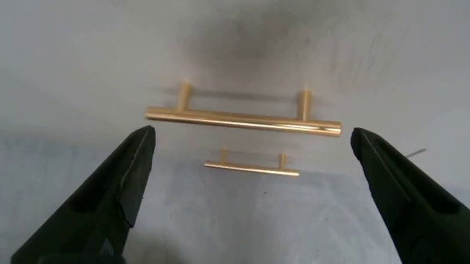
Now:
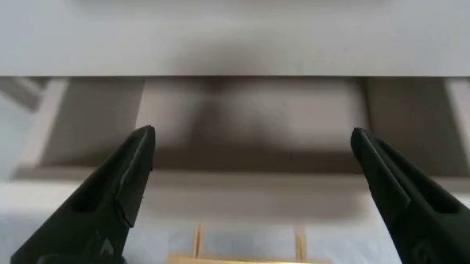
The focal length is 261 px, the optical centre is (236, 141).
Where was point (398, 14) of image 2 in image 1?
out of view
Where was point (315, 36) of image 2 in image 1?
out of view
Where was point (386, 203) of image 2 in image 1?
on the gripper
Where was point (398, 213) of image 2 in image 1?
on the gripper
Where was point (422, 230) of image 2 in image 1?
on the gripper
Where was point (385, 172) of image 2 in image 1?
on the gripper
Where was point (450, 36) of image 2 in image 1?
out of view
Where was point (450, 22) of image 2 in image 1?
out of view
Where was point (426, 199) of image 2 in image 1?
on the gripper
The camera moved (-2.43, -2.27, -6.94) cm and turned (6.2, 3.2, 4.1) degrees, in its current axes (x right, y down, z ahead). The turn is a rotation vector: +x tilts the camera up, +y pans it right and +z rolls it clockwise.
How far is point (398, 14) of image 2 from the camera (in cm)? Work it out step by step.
Match in image 1: out of view, so can't triangulate
Depth by eye ≈ 13.6 cm
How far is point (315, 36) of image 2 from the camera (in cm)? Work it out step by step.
Match in image 1: out of view, so can't triangulate
Depth by eye ≈ 15.1 cm
